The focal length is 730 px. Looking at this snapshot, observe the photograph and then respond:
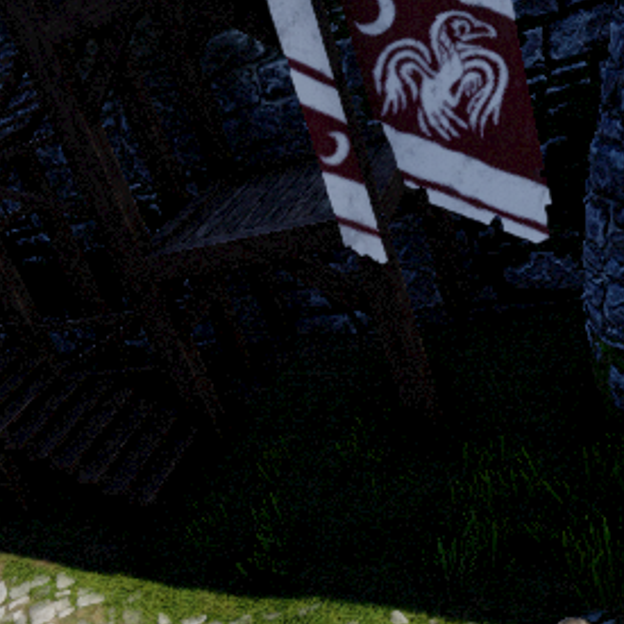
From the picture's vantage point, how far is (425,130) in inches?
229

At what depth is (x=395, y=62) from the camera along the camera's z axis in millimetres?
5610

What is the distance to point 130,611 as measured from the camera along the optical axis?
7891mm

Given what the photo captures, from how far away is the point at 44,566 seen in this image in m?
8.81

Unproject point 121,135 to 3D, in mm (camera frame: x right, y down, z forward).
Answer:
(-3403, -3104, 12303)

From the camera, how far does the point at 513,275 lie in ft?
38.5

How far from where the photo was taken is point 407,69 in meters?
5.62

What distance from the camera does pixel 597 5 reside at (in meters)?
9.67

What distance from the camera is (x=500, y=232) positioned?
11.5 m

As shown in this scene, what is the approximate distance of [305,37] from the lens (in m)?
5.51

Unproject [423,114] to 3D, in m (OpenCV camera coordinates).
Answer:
(0.78, -1.50, 5.76)

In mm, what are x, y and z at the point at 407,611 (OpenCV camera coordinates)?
(787, 2711, 6828)
